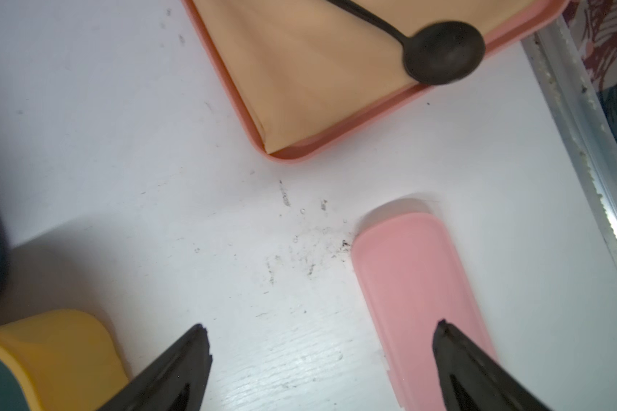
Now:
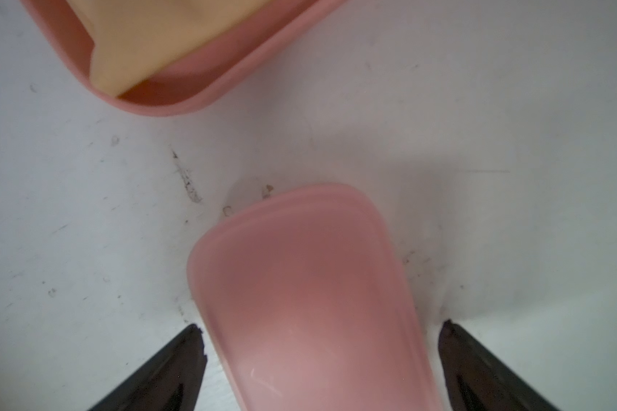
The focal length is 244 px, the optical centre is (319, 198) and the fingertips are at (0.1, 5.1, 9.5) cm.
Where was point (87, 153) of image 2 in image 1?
[236, 176]
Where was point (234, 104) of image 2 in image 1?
[315, 160]
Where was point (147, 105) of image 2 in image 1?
[280, 158]
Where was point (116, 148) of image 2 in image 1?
[252, 176]
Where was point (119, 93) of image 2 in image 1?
[272, 152]
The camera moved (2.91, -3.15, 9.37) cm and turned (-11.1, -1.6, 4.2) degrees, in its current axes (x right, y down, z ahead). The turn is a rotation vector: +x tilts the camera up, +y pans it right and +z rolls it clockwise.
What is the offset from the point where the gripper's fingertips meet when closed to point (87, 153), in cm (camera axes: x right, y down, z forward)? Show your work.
In image 1: (236, 176)
Lens distortion: small
With the camera's turn undone = (236, 176) rotated by (11.1, 1.6, -4.2) degrees = (238, 134)
Shift in x = 238 − 87 = 151 px
Pixels from centre = 238 − 319 = -81 px
Depth = (focal length × move right − pixels from centre × move ahead) / shift = (244 × 2.91 − (-81) × 9.37) / 151 = (710.04 − (-758.97)) / 151 = 1469.01 / 151 = 9.7 cm
Right of the camera = (x − centre x) × depth / focal length = (87 − 319) × 9.7 / 244 = -9.2 cm
Down from the camera = (y − centre y) × depth / focal length = (153 − 198) × 9.7 / 244 = -1.8 cm
Offset = (right, down, depth) − fingertips = (-9.2, -1.8, 9.7) − (0.1, 5.1, 9.5) = (-9.3, -6.9, 0.2) cm
If I closed now, would that point be between the fingertips? no
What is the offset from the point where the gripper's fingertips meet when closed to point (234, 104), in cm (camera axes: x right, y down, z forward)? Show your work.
In image 1: (315, 160)
Lens distortion: small
With the camera's turn undone = (315, 160) rotated by (11.1, 1.6, -4.2) degrees = (317, 110)
Shift in x = 317 − 234 = 83 px
Pixels from centre = 317 − 319 = -2 px
Depth = (focal length × move right − pixels from centre × move ahead) / shift = (244 × 2.91 − (-2) × 9.37) / 83 = (710.04 − (-18.74)) / 83 = 728.78 / 83 = 8.8 cm
Right of the camera ≈ -3.1 cm
Down from the camera ≈ -3.1 cm
Offset = (right, down, depth) − fingertips = (-3.1, -3.1, 8.8) − (0.1, 5.1, 9.5) = (-3.2, -8.2, -0.7) cm
If I closed now, would that point be between the fingertips? no
